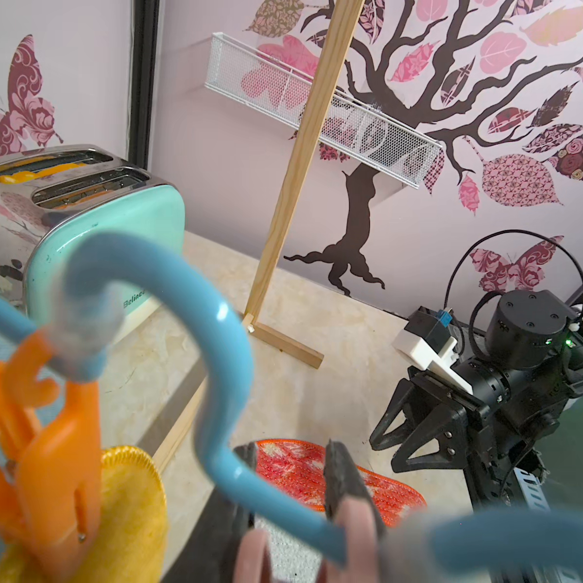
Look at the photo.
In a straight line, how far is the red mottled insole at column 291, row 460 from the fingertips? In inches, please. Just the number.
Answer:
14.0
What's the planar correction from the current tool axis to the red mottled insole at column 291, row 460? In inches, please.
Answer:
right by 0.4 / down by 11.4
